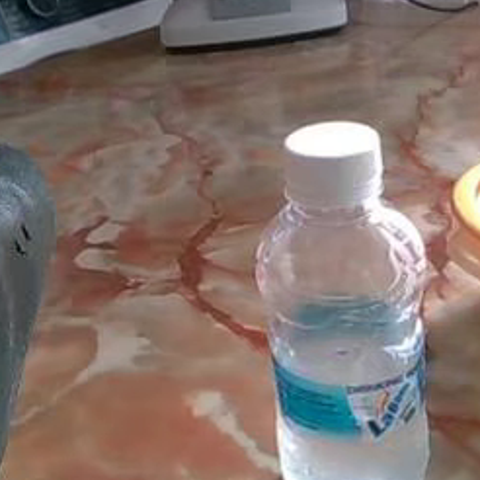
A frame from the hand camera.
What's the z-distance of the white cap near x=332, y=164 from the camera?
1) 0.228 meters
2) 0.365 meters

1) 0.228 meters

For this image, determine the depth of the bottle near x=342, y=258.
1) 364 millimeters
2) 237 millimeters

2) 237 millimeters

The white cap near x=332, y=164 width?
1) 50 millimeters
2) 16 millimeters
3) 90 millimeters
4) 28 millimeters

4) 28 millimeters

